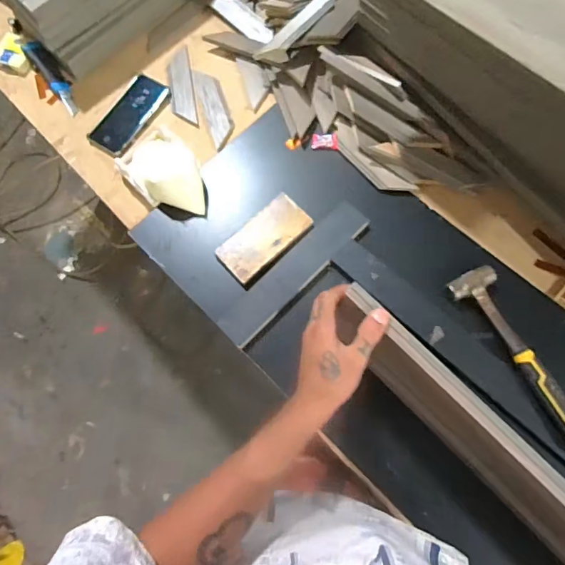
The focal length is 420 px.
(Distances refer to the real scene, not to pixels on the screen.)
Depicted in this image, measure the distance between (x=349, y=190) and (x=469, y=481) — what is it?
0.46 m

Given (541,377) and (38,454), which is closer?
(541,377)

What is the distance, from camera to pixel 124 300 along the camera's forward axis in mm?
1590

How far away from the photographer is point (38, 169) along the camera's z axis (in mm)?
1685

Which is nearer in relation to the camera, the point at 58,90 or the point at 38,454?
the point at 58,90

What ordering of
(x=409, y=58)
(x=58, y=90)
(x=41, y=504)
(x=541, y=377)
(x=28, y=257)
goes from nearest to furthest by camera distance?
(x=541, y=377) < (x=409, y=58) < (x=58, y=90) < (x=41, y=504) < (x=28, y=257)

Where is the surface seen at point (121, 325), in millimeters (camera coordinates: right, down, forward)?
(-596, 160, 1568)

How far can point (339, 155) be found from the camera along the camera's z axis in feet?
2.35

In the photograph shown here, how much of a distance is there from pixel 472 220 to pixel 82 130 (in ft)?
2.32

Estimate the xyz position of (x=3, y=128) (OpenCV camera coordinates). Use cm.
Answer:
(-112.2, -61.9, 170.4)

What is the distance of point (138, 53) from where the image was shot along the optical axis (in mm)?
828

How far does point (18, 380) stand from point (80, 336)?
247mm

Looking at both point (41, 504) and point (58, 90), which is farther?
point (41, 504)

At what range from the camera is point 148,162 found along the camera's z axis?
0.71m

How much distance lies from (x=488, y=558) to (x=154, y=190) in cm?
72.2

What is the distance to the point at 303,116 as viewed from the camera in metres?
0.75

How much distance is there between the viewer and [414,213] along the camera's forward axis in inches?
27.00

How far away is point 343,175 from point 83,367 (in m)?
1.23

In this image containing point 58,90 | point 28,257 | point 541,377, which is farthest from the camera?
point 28,257

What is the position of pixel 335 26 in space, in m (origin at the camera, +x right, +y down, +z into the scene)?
(0.089, -0.429, 0.708)

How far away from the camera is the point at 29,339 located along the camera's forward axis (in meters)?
1.53

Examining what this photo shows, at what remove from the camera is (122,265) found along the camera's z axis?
1594mm

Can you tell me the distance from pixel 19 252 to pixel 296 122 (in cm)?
142.2
